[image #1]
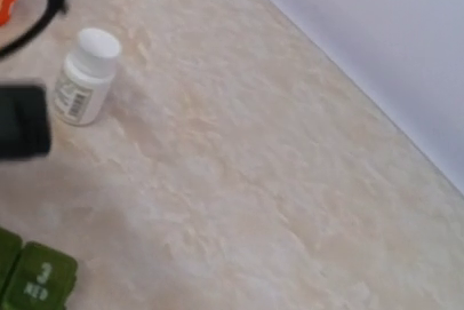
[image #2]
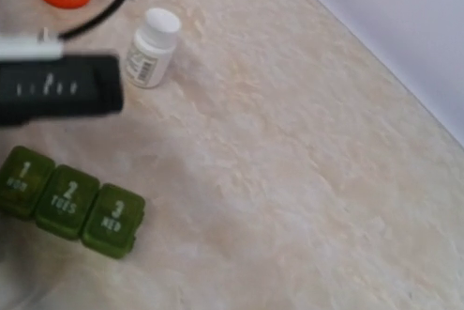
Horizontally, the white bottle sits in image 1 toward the left.
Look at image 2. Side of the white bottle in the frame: left.
